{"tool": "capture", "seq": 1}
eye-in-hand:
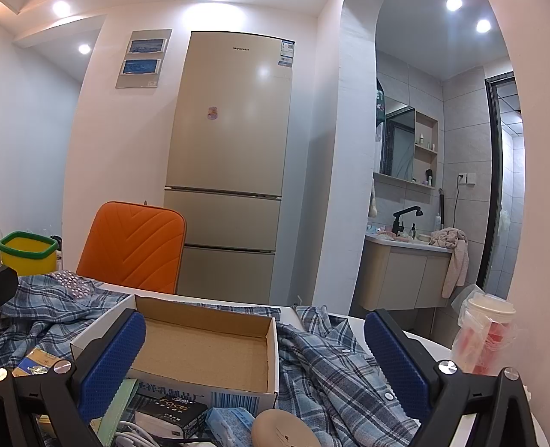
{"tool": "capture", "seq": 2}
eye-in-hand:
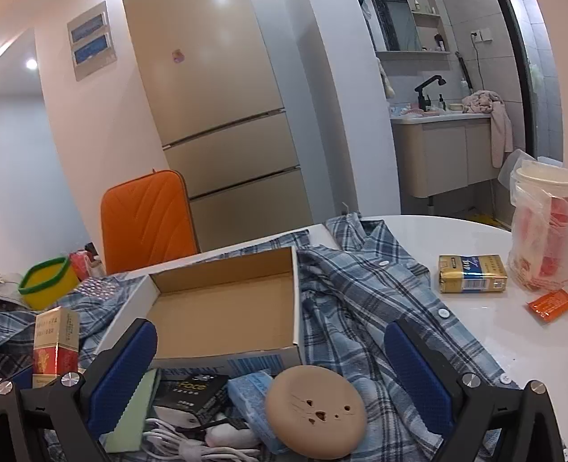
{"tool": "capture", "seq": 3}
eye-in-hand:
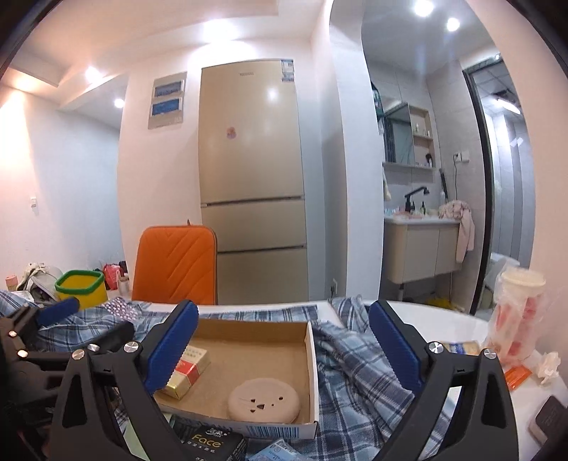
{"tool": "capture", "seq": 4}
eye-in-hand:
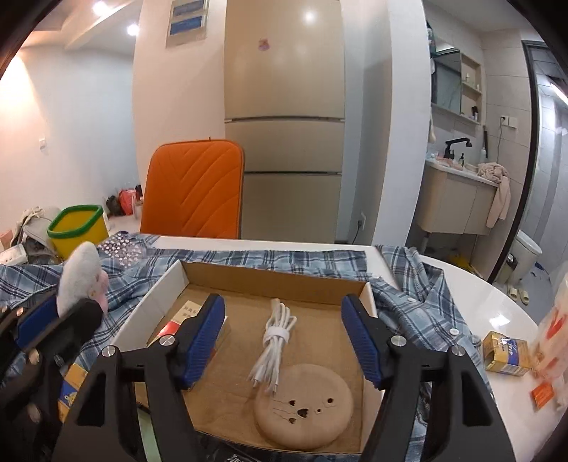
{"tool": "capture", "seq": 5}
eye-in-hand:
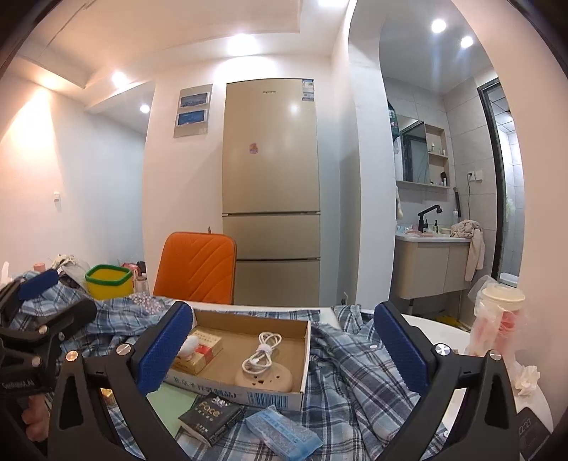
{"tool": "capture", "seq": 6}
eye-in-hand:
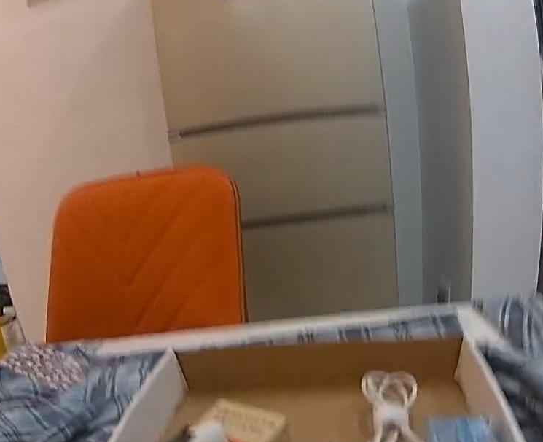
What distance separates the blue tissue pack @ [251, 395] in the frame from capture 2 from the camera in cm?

18

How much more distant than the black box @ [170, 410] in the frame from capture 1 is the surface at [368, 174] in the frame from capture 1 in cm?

114

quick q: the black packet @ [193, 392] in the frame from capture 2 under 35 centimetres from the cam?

Yep.

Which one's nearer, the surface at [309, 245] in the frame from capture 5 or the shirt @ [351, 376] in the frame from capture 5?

shirt @ [351, 376] in the frame from capture 5

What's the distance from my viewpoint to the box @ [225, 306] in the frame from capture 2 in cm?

36

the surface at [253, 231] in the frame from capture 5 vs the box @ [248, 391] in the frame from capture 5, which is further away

surface at [253, 231] in the frame from capture 5

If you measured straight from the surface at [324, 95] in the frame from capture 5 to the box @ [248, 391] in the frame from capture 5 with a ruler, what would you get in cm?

196

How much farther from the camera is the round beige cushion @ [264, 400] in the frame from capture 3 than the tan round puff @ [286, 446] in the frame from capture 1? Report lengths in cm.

4

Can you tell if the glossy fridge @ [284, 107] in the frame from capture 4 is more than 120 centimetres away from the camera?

Nope.

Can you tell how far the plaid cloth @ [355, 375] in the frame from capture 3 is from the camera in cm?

21

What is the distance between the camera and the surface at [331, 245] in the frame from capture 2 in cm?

46

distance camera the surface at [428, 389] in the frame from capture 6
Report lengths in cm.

31

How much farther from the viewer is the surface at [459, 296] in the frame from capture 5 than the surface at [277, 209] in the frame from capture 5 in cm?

36

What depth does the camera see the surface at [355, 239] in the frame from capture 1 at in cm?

134

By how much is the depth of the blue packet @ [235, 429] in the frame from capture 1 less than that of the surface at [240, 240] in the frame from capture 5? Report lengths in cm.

98

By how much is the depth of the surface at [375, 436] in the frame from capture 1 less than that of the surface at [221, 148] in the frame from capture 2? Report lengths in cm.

88

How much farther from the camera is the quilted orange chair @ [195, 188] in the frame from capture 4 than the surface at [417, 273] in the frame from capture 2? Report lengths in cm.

14

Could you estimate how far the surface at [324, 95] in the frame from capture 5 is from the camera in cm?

153

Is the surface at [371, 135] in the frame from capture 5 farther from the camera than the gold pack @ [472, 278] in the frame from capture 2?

Yep.

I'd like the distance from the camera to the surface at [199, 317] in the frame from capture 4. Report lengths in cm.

9

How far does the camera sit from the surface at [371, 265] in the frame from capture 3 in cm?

124

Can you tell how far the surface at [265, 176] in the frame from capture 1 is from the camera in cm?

115

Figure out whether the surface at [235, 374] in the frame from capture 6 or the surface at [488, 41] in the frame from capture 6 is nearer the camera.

surface at [235, 374] in the frame from capture 6

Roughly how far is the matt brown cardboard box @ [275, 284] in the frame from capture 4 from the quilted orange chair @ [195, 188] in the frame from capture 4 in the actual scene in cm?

31

